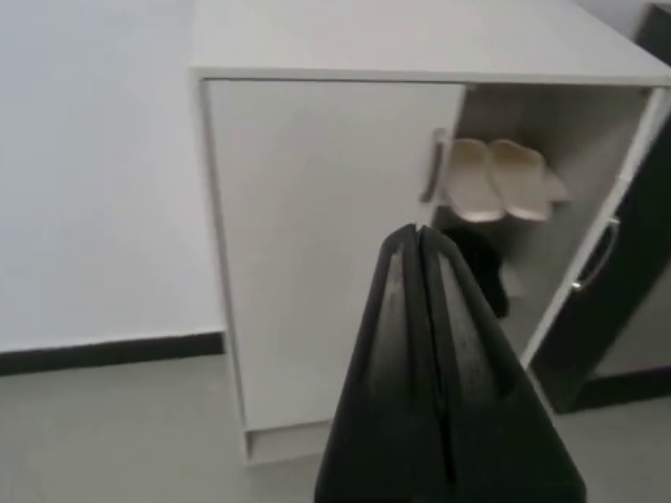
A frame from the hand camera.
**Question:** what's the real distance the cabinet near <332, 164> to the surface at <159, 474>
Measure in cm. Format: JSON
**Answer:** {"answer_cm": 76.2}

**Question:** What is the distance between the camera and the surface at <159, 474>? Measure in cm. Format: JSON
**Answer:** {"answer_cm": 99.1}

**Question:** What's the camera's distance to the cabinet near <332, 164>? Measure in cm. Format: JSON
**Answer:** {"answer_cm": 54.1}

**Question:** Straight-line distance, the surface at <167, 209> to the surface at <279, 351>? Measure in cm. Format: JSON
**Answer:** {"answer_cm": 34.2}

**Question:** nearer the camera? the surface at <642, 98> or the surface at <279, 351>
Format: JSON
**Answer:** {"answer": "surface at <642, 98>"}

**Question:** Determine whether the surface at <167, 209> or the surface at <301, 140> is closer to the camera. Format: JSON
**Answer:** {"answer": "surface at <301, 140>"}

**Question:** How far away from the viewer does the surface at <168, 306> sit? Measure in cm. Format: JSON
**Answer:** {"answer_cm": 106.0}

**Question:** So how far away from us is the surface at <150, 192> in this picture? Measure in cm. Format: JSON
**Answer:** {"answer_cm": 87.6}

